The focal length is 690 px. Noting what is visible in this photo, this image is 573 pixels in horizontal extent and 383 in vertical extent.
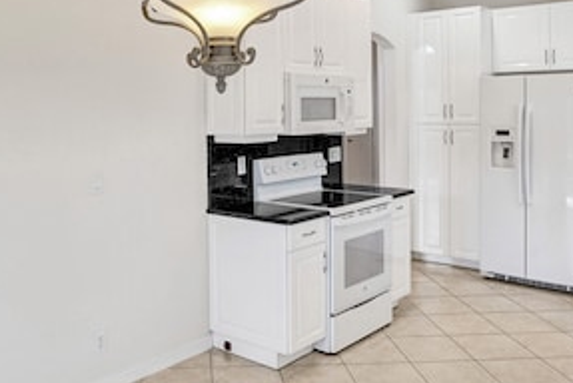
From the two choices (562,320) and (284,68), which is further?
(562,320)

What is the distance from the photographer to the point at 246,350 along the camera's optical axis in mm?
4086

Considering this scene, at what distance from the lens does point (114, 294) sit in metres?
3.55

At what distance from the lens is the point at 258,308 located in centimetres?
394

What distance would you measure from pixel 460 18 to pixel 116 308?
393 centimetres

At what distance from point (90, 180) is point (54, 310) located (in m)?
0.64

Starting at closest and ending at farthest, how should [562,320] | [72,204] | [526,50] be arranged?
[72,204]
[562,320]
[526,50]

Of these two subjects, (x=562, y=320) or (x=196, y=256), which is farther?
(x=562, y=320)

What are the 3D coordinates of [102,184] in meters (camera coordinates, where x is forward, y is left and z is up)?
(3.41, 0.94, 0.03)

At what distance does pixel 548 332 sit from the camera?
4734mm

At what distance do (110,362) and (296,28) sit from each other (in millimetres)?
2163

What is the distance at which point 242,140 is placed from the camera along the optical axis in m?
4.04

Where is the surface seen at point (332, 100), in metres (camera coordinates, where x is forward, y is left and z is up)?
(4.48, -0.29, 0.60)

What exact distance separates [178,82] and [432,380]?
211cm

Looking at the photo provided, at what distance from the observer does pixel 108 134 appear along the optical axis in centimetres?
342

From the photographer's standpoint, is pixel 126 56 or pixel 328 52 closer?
pixel 126 56

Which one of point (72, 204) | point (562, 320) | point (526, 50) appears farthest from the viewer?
point (526, 50)

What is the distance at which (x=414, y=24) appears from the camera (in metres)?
6.18

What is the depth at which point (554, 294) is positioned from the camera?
5585 millimetres

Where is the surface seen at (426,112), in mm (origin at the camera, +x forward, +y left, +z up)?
(6216, -1210, 712)

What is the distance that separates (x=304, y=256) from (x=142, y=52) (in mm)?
1431

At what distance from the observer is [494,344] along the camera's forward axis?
4.49 m

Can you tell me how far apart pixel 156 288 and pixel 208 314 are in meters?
0.49
